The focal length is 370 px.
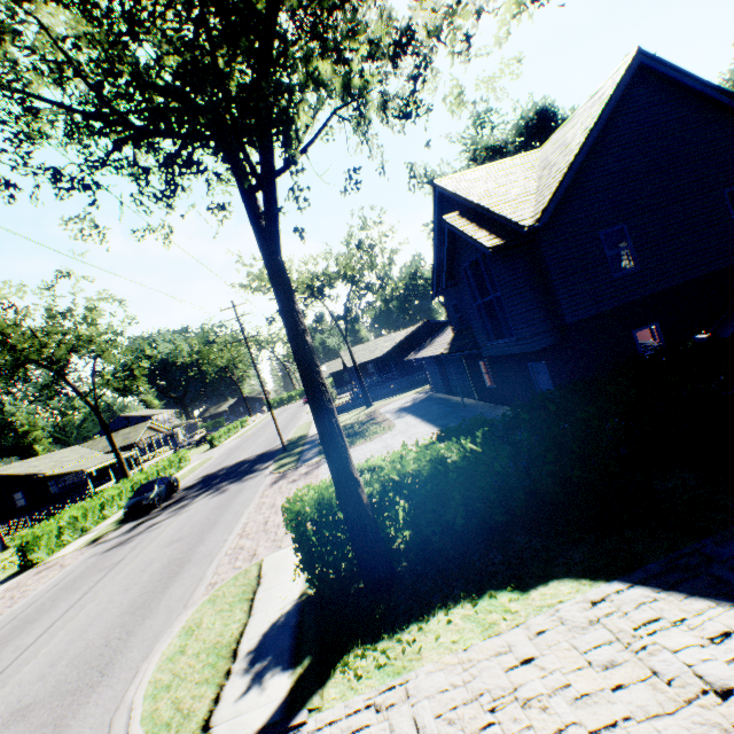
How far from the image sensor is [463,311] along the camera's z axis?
65.0 ft

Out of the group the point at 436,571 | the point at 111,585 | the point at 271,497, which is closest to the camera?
the point at 436,571

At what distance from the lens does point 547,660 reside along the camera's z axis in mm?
4938

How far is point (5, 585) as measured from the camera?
59.1ft

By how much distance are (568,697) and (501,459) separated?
14.3ft

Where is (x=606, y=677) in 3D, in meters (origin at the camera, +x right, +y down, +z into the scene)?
(2.91, 3.78, 4.47)

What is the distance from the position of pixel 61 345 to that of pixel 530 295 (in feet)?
126

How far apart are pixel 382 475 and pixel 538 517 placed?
3600mm

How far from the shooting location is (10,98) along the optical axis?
22.4 ft

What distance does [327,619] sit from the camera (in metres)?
7.24

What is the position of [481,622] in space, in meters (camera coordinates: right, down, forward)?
(1.85, 4.13, 5.94)

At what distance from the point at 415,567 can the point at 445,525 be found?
1.09 meters

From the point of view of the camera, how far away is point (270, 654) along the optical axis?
6.73 meters

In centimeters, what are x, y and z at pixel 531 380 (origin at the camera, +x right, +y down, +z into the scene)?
(697, 56, 1554)

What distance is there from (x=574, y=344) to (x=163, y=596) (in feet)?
49.0

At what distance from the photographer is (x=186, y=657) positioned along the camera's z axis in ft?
24.5

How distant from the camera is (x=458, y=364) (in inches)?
928

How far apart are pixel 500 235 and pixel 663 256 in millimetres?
5693

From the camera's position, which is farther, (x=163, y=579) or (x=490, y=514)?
(x=163, y=579)

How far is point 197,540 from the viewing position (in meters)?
14.7

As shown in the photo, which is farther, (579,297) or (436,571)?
(579,297)

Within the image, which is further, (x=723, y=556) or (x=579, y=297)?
(x=579, y=297)

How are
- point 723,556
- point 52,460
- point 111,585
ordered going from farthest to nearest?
1. point 52,460
2. point 111,585
3. point 723,556
